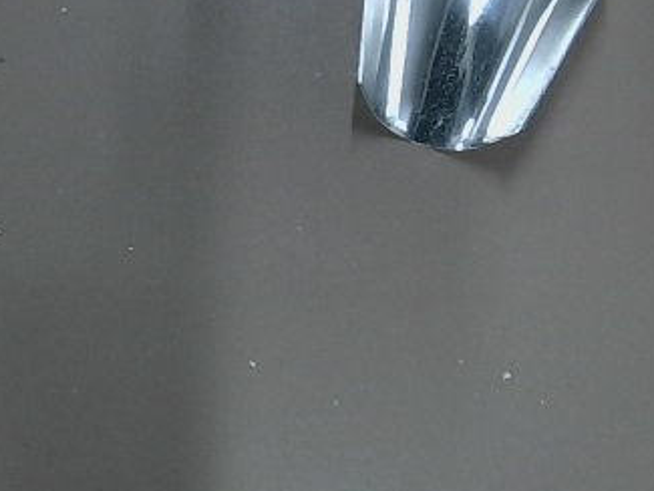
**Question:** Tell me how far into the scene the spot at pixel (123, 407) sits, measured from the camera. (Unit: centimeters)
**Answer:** 37.6

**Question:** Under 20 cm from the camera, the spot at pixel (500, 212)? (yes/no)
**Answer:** no

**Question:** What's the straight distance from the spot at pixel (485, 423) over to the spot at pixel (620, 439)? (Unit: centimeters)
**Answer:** 5.4

